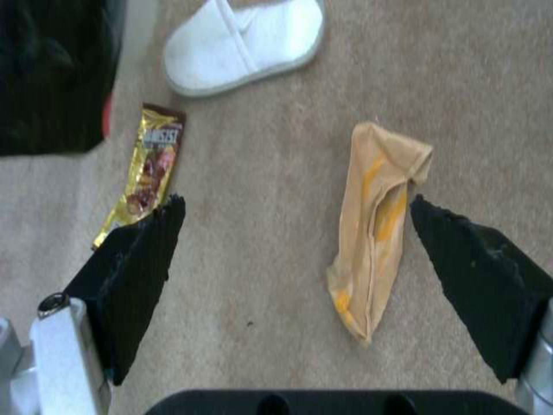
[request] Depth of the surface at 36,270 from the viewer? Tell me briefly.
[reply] Somewhere near 55.5 centimetres.
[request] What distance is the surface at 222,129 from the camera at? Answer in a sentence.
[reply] It's roughly 45.0 centimetres from the lens.
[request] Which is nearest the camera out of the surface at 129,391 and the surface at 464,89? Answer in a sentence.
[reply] Pretty sure it's the surface at 464,89.
